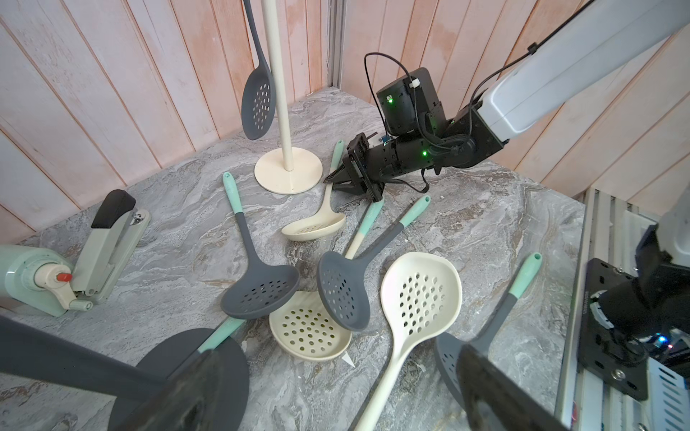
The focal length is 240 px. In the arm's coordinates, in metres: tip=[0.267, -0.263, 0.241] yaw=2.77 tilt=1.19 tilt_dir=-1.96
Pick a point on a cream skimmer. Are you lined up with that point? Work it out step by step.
Cream skimmer: at (313, 228)
Where the gripper would land, going straight down: (329, 414)
Offset right in the image ≈ -0.033 m
Offset up in the image ≈ 0.235 m
Image right, in the arm's axes = (cos(yaw), sin(yaw)) = (cos(2.77), sin(2.77)) = (-0.932, 0.363)
Image up, in the arm's axes = (-sin(yaw), cos(yaw)) = (-0.363, -0.932)
Move = offset right × image right + offset up × image up = -0.033 × (-0.932, 0.363) + 0.235 × (-0.363, -0.932) = (-0.055, -0.231) m
New position = tip + move = (0.267, -0.263) + (-0.055, -0.231) = (0.212, -0.494) m
Length of the move = √((-0.055)² + (-0.231)²) = 0.237 m
Lined up (within 0.02 m)? 0.237 ≥ 0.02, so no
